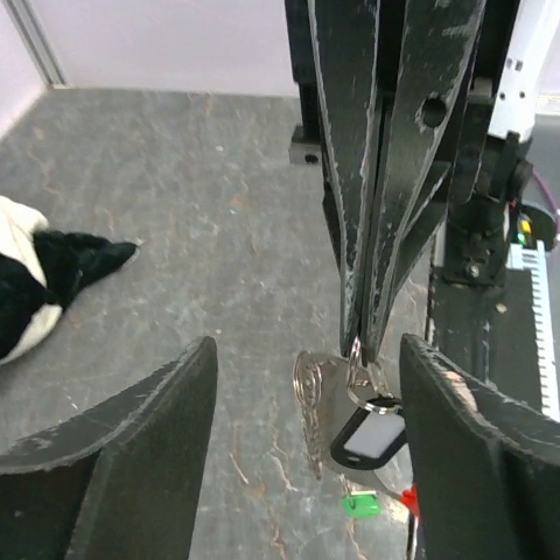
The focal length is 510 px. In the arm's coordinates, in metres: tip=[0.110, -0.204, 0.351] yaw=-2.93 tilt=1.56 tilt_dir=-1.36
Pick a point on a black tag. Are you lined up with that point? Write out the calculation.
Black tag: at (371, 438)
Going straight down, the gripper lands at: (316, 399)
Offset right in the image ≈ 0.018 m
Offset up in the image ≈ -0.012 m
Image right, in the arm's axes = (cos(yaw), sin(yaw)) = (cos(-2.93), sin(-2.93)) = (-0.978, -0.210)
Image up, in the arm's axes = (-sin(yaw), cos(yaw)) = (0.210, -0.978)
Move = offset right * image right + offset up * image up = 0.018 * (-0.978, -0.210) + (-0.012) * (0.210, -0.978) = (-0.020, 0.008) m
Target = tip + move = (0.110, -0.204) + (-0.020, 0.008) = (0.090, -0.196) m
Distance to move = sqrt((-0.020)^2 + 0.008^2) = 0.022 m
Lined up (within 0.02 m)? 0.022 >= 0.02, so no
